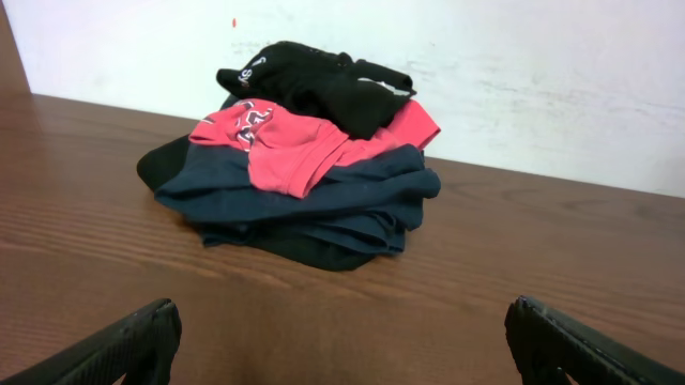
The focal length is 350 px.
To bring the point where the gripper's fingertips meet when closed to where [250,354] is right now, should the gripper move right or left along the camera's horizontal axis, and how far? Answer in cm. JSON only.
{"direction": "left", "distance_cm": 7.0}

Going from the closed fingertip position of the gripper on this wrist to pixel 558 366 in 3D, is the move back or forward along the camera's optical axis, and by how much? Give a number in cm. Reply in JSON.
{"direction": "back", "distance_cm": 2.0}

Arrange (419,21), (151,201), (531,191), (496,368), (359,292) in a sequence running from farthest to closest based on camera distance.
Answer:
(531,191)
(419,21)
(151,201)
(359,292)
(496,368)

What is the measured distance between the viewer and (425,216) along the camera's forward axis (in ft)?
1.494

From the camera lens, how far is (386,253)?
14.99 inches

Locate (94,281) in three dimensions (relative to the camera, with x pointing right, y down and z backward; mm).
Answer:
(-212, 75, -291)

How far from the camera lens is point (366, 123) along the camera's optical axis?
1.165ft

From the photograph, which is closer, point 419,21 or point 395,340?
point 395,340

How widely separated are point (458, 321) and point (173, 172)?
32.8cm

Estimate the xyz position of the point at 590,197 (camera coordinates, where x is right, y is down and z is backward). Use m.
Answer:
(0.417, 0.008, -0.587)

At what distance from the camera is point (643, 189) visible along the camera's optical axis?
2.135 ft

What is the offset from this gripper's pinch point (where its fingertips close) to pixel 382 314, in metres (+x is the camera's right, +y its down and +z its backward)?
(0.034, 0.075, -0.215)

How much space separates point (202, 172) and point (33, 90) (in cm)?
52.0

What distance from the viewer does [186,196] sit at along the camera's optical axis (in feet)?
1.024

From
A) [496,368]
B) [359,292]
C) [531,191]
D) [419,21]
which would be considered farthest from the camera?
[531,191]

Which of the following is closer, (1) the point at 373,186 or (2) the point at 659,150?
(1) the point at 373,186

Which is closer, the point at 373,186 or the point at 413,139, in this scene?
the point at 373,186

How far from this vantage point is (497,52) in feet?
1.761

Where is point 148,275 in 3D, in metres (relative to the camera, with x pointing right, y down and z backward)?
(-0.175, 0.073, -0.305)

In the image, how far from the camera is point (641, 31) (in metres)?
0.514

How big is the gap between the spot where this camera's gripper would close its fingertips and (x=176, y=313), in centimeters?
4.6

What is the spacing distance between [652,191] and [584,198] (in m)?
0.191

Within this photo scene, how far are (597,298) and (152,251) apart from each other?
46.3cm

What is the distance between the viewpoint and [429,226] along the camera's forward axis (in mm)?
440

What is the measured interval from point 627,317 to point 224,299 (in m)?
0.401

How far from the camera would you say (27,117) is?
520mm

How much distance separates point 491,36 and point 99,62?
0.631m
